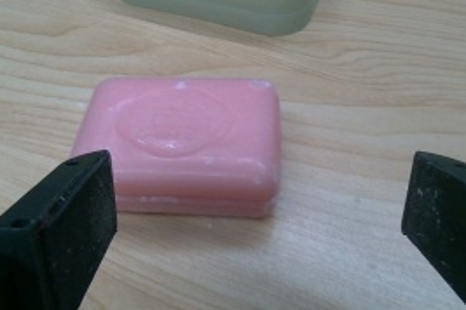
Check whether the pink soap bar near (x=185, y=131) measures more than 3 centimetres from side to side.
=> yes
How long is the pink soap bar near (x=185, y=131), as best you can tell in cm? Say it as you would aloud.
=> eight centimetres
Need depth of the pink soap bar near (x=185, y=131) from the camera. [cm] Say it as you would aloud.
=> fourteen centimetres
